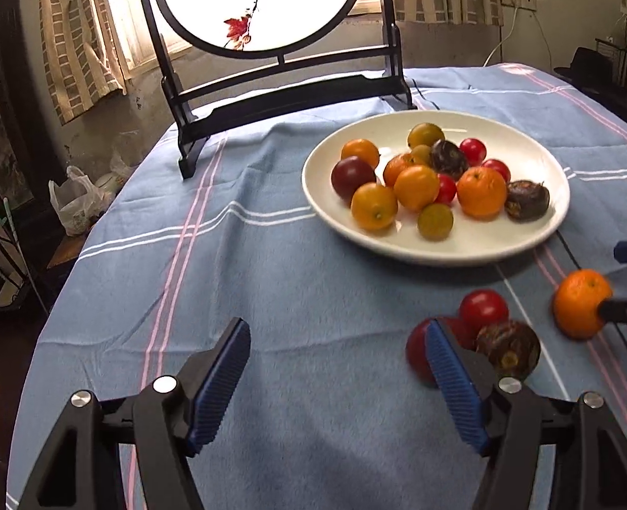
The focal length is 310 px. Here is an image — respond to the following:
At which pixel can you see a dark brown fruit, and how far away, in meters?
(508, 349), 0.134 meters

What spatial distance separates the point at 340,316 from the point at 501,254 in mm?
114

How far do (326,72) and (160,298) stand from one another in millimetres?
1044

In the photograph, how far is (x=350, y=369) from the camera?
0.580ft

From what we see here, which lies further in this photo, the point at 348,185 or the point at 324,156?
the point at 324,156

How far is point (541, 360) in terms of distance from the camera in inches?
5.76

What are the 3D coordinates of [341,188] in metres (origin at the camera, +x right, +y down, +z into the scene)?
(0.024, -0.056, 0.259)

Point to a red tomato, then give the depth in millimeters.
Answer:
(483, 311), 159 millimeters

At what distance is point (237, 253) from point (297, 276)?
6.0 centimetres

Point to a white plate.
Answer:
[534, 236]

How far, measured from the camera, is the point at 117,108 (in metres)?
0.99

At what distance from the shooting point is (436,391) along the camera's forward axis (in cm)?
15.5

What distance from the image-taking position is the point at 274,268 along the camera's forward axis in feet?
0.81

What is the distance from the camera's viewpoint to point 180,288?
252 millimetres

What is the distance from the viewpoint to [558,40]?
0.78 meters

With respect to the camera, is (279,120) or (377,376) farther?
(279,120)

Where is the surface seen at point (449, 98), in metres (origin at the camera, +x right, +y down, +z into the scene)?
(0.234, -0.272, 0.453)

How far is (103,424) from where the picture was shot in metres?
0.06

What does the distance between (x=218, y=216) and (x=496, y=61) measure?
4.066 ft

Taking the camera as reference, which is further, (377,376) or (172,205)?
(172,205)
